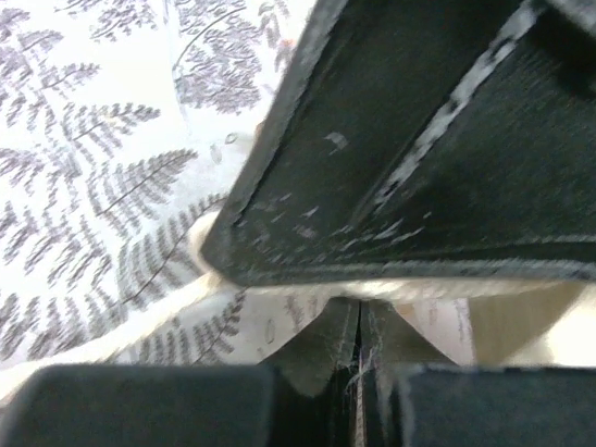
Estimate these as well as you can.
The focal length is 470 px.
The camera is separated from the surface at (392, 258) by 85 millimeters.
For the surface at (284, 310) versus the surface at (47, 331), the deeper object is the surface at (284, 310).
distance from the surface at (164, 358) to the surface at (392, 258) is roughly 83 millimeters
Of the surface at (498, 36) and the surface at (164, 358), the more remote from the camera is the surface at (164, 358).
